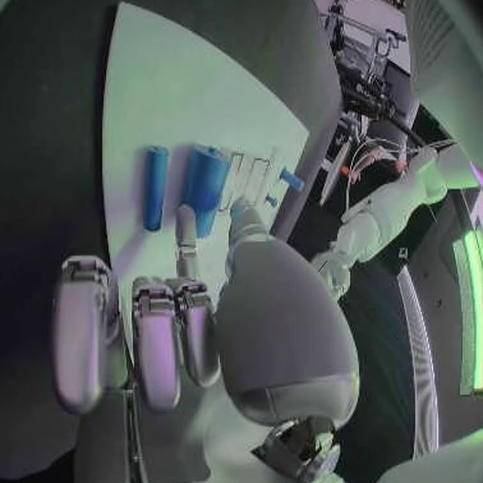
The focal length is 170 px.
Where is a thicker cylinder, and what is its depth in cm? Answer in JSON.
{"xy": [206, 178], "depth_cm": 12.2}
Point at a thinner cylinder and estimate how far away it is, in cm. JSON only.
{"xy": [157, 185], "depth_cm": 10.6}
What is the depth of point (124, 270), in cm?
14.0
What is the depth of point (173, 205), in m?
0.149
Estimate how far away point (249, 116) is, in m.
0.162
